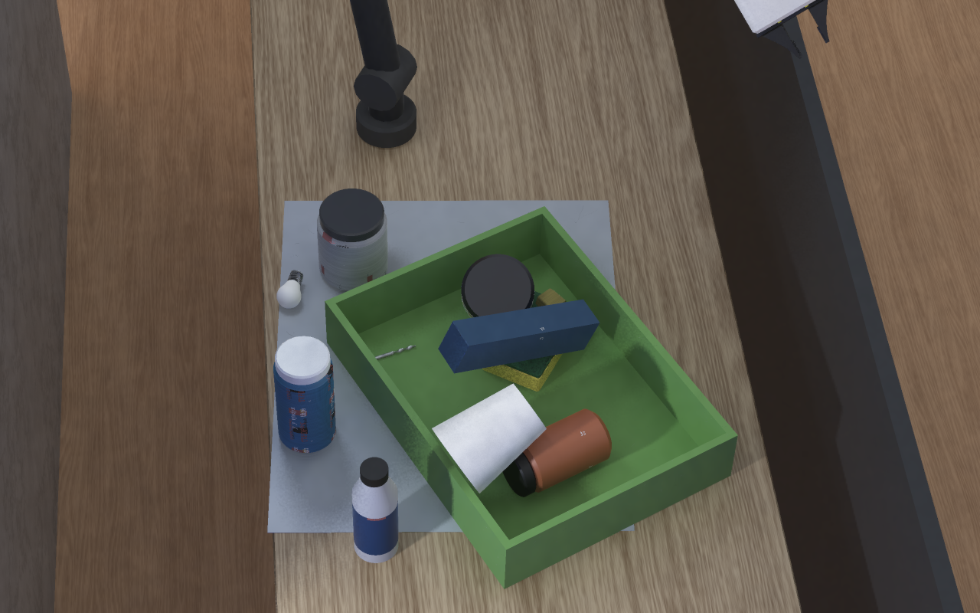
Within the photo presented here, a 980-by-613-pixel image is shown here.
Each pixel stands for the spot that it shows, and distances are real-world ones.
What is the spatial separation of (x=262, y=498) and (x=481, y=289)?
1.069 meters

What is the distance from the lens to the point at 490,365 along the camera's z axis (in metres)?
2.472

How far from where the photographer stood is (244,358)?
3685 mm

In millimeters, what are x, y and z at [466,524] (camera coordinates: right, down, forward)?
(-25, 238, 2403)

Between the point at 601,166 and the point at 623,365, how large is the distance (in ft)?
1.079

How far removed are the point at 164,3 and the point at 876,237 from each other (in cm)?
143.8

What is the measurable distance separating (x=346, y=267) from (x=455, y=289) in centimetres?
13.7

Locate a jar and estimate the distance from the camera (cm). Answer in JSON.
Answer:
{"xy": [305, 395], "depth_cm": 240.2}

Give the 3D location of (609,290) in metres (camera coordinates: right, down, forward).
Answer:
(0.139, -0.019, 2.559)

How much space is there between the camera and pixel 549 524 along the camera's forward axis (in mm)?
2342

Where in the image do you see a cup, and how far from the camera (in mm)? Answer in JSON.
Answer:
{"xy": [490, 435], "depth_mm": 2359}

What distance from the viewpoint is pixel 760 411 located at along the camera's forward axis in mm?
3008

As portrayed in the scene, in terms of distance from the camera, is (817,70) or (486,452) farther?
(817,70)

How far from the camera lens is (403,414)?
2.447 meters

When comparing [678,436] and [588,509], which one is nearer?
[588,509]

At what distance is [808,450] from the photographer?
272.7 cm

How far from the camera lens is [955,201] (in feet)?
12.989

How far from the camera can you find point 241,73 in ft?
13.557

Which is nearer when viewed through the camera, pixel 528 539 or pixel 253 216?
pixel 528 539
